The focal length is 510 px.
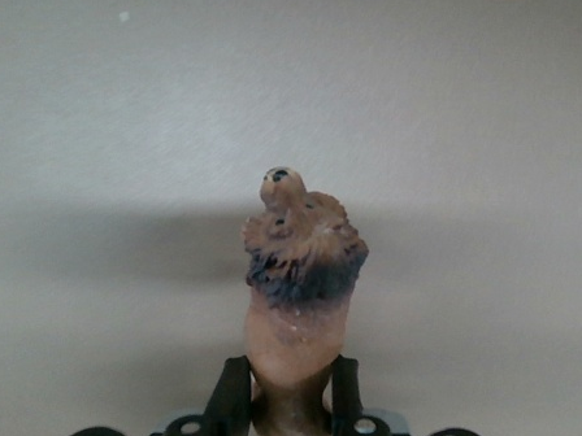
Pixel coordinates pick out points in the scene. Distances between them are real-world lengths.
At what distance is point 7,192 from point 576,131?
10.14 inches

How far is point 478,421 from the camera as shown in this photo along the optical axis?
0.779 feet

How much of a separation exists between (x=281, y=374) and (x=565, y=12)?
8.43 inches

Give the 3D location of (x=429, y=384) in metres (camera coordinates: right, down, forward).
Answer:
(0.065, 0.078, 0.234)

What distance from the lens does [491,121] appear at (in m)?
0.229

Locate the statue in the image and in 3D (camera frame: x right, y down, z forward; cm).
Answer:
[300,270], at (0.3, 1.3, 12.4)

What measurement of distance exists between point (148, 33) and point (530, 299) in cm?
21.3

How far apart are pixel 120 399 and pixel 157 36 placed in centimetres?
15.6

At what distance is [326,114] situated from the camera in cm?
22.3

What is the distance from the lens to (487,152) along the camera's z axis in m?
0.230

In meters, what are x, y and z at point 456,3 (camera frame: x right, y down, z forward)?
(0.077, -0.100, 0.225)

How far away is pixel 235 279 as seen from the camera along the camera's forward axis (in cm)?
22.4

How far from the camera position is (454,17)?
0.738 feet

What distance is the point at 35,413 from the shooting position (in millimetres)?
220

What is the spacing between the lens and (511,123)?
23.0 centimetres
